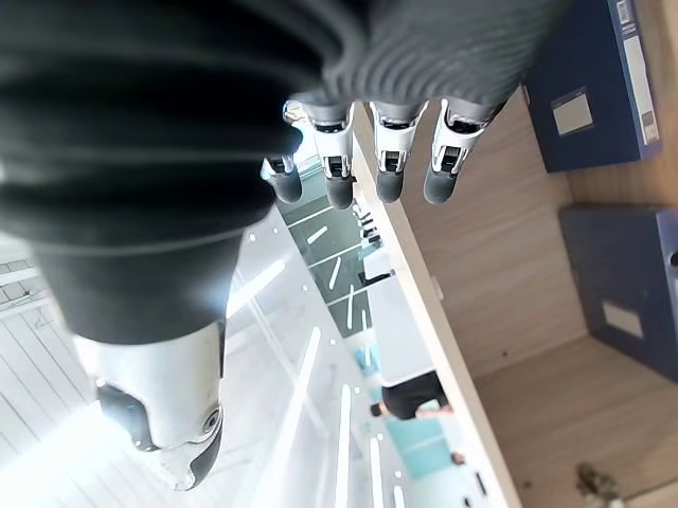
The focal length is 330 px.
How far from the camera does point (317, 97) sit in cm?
7.8

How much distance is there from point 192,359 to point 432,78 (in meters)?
0.104

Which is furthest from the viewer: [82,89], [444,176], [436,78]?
[444,176]

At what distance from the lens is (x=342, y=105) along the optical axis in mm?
108

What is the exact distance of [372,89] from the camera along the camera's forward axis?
0.080 m

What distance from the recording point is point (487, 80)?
3.10 inches

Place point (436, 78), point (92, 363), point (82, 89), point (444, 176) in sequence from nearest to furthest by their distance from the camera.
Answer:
1. point (82, 89)
2. point (436, 78)
3. point (92, 363)
4. point (444, 176)

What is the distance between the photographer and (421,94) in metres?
0.083

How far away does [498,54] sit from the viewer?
0.069m

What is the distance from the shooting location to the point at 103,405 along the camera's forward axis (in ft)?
0.414

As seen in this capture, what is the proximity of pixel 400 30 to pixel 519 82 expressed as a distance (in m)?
0.043

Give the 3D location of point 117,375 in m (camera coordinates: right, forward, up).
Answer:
(-0.063, 0.104, -0.032)

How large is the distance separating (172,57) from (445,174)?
5.87 inches

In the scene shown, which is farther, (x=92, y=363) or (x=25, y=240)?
(x=92, y=363)

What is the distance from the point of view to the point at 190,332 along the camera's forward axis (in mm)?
88

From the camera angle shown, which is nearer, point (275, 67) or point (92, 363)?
point (275, 67)

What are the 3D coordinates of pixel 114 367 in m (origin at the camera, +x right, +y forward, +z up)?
(-0.062, 0.102, -0.029)

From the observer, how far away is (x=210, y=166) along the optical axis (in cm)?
5.9

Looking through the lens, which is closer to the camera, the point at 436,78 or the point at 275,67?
the point at 275,67

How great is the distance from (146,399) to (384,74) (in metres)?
0.120

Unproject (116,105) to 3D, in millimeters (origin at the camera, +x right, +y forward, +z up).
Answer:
(-28, 45, 22)

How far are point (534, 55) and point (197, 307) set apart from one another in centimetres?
9.6

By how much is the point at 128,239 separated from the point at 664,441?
0.650 metres
